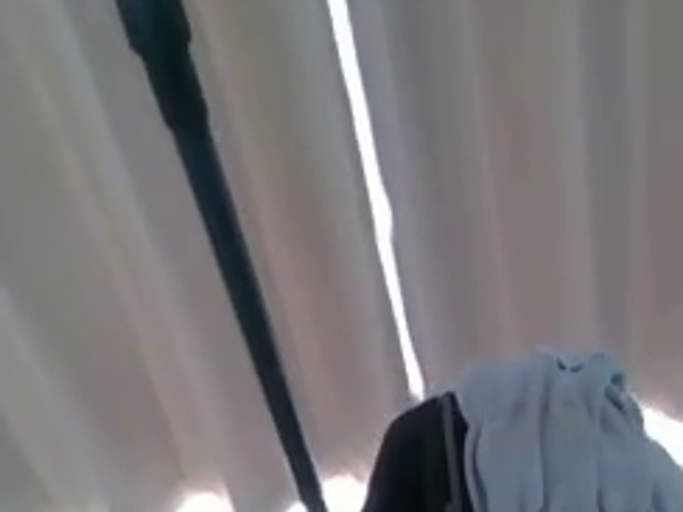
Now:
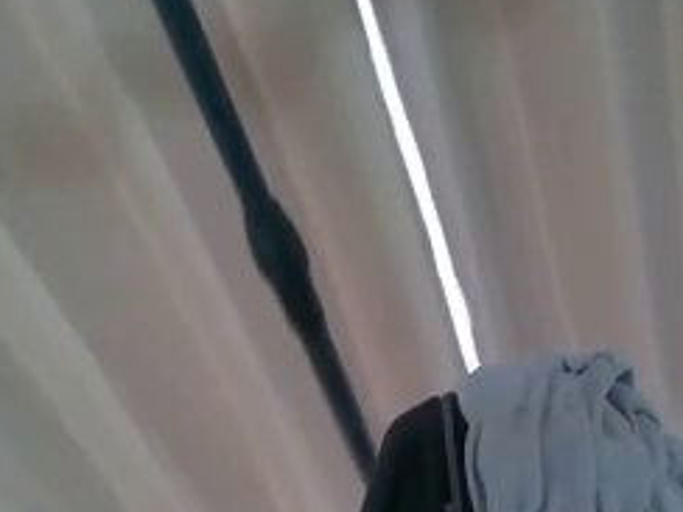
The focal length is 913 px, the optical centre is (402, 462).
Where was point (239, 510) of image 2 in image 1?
[124, 424]
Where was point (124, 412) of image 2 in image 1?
out of view
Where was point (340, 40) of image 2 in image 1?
out of view
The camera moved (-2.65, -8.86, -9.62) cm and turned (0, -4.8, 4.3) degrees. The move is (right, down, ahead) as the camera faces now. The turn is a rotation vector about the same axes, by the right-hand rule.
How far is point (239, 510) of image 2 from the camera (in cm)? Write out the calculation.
Match in image 1: (124, 424)
Lens distortion: small
Corrected for the turn = (124, 424) rotated by (0, 4.8, -4.3) degrees = (204, 442)
Disparity in y = 442 - 510 = -68 px
Pixels from centre = 442 - 462 = -20 px
Depth = (focal length * move down - pixels from centre * move ahead) / disparity = (913 * (-8.86) - (-20) * (-9.62)) / (-68) = (-8089.18 - 192.4) / (-68) = -8281.58 / (-68) = 121.8 cm
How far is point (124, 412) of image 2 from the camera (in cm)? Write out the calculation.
Match in image 1: out of view, so can't triangulate
Depth by eye: about 105.3 cm
